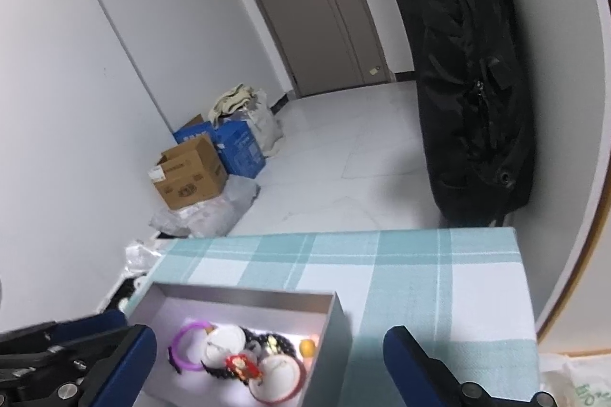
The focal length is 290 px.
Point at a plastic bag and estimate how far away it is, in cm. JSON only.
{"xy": [206, 218], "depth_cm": 109.4}
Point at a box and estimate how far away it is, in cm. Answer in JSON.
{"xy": [188, 175], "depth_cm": 111.3}
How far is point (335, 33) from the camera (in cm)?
178.8
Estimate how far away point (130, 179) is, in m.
1.116
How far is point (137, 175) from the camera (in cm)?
114.5
